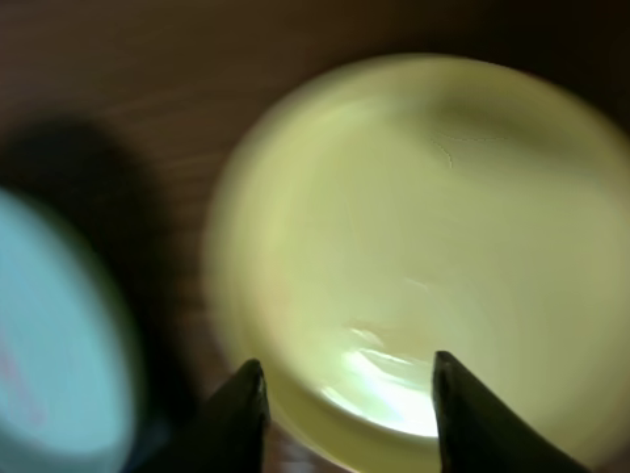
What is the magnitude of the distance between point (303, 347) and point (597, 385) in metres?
0.134

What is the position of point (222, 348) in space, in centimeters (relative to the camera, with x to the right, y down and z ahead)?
(-5.1, 6.3, 24.1)

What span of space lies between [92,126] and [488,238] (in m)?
0.228

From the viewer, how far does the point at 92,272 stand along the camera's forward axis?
0.252 meters

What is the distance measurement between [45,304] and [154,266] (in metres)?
0.078

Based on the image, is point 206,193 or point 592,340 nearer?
point 592,340

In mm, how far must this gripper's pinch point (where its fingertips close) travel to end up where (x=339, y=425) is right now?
135

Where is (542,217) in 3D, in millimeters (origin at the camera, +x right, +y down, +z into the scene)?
(98, -8, 177)

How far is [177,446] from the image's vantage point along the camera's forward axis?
61 millimetres

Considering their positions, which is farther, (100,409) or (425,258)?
(100,409)

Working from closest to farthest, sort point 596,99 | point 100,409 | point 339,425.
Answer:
point 596,99, point 339,425, point 100,409

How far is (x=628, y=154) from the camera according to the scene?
0.169m

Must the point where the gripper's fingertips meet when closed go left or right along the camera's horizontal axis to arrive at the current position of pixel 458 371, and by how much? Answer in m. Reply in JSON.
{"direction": "right", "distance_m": 0.023}

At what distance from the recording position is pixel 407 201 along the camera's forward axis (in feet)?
0.635

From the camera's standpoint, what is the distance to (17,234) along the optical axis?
0.259 metres

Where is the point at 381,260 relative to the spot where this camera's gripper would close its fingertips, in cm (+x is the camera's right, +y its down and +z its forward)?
(2.7, -2.3, 10.7)

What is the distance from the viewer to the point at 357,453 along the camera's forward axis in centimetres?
20.8

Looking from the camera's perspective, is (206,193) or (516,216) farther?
(206,193)

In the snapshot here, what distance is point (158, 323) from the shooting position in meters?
0.252

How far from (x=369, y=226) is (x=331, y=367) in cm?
7.4

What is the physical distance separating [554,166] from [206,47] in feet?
0.593

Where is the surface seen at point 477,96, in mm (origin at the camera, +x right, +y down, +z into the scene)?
(73, -63, 186)

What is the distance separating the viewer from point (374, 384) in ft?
0.687

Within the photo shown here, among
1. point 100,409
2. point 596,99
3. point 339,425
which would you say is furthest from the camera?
point 100,409

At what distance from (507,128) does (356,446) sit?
0.549 ft

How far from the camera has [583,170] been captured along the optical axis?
0.174 meters

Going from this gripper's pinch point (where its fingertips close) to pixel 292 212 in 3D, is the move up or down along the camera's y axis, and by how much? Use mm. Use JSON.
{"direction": "up", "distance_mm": 46}
